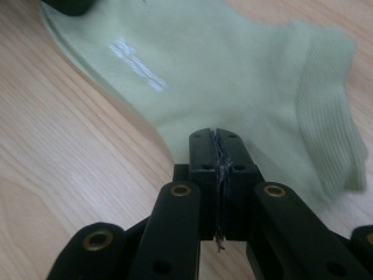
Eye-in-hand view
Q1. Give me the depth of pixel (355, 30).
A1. Approx. 5.1 in

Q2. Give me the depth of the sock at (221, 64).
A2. Approx. 4.5 in

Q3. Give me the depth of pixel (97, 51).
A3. Approx. 5.6 in

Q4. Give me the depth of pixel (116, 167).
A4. Approx. 5.0 in

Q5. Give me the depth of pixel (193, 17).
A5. Approx. 5.3 in

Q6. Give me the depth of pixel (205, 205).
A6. Approx. 3.0 in

